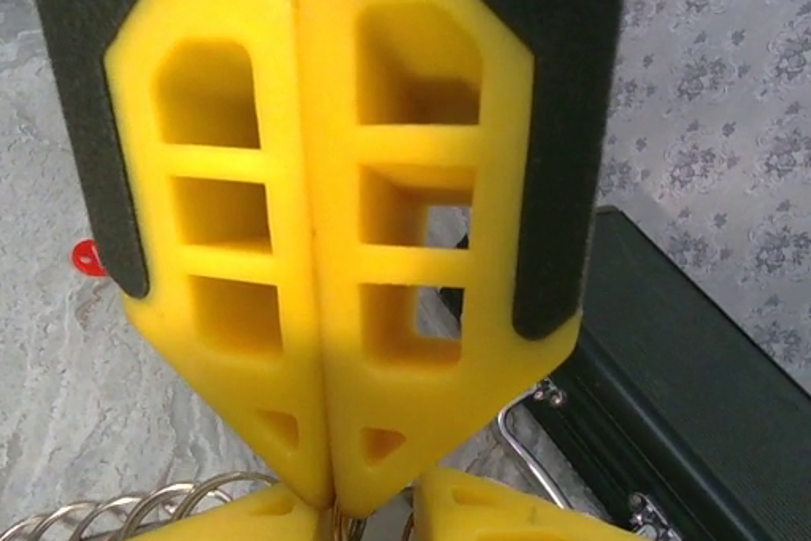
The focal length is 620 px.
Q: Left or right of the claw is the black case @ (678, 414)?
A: That's right.
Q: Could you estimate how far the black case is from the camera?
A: 0.339 meters, roughly.
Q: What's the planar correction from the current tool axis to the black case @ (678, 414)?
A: It's 0.170 meters to the right and 0.147 meters down in the gripper's frame.
